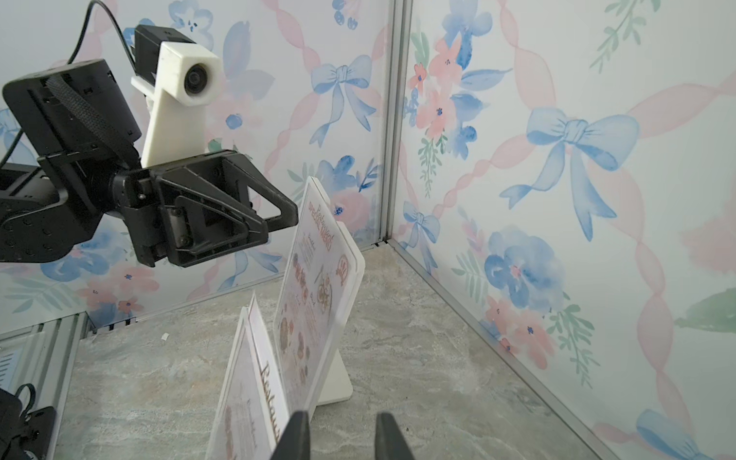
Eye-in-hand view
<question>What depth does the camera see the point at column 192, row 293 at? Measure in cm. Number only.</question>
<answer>74.4</answer>
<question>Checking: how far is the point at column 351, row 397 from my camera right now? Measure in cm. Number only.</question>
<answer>53.1</answer>
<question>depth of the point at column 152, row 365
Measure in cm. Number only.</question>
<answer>55.4</answer>
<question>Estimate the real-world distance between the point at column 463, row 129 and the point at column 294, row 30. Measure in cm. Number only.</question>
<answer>36.1</answer>
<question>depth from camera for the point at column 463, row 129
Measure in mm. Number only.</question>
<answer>632</answer>
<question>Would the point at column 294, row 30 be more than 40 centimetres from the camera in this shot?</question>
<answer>yep</answer>
